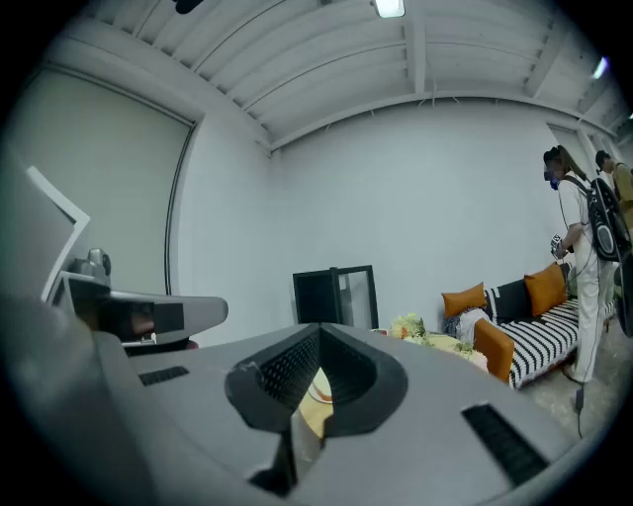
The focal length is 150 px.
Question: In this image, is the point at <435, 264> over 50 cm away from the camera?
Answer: yes

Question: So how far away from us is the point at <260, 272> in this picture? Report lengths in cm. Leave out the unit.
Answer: 139.5

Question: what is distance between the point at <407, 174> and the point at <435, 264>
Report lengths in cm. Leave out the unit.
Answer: 84.0

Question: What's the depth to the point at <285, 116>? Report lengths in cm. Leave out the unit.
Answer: 148.7

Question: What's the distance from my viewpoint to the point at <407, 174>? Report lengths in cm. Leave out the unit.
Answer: 117.6

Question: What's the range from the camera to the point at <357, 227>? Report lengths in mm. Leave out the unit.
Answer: 1341

